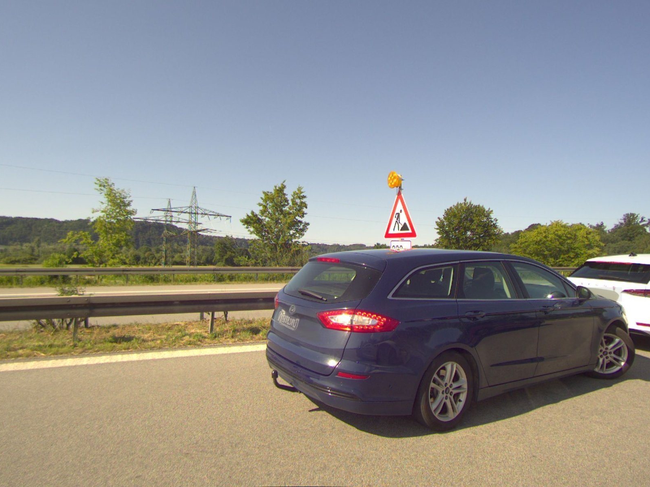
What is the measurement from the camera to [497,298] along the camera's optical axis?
383 cm

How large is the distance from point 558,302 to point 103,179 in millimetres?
23162

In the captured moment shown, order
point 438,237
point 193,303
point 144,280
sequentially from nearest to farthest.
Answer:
point 193,303
point 144,280
point 438,237

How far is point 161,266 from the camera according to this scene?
1819cm

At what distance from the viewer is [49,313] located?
5.31m

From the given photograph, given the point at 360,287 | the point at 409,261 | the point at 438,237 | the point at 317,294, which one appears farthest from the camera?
the point at 438,237

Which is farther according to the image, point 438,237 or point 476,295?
point 438,237

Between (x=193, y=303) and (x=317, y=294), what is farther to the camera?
(x=193, y=303)

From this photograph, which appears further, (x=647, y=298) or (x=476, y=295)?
(x=647, y=298)

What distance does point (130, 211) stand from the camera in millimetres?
21710

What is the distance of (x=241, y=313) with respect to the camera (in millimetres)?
10016

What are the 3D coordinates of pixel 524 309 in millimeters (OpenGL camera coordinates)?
(1915, -616, -3942)

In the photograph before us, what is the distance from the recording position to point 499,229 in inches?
1517

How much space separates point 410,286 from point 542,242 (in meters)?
44.2

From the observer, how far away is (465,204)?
39089 mm

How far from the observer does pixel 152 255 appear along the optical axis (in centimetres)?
2092

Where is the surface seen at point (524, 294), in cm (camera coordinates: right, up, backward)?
(194, -47, -399)

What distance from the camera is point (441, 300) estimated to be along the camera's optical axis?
3.48m

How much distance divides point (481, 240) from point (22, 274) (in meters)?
35.4

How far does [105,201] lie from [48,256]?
392cm

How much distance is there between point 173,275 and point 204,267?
11.0ft

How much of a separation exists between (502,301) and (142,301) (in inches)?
191

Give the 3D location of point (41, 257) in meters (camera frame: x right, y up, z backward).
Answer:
(-13.65, -0.65, -18.64)
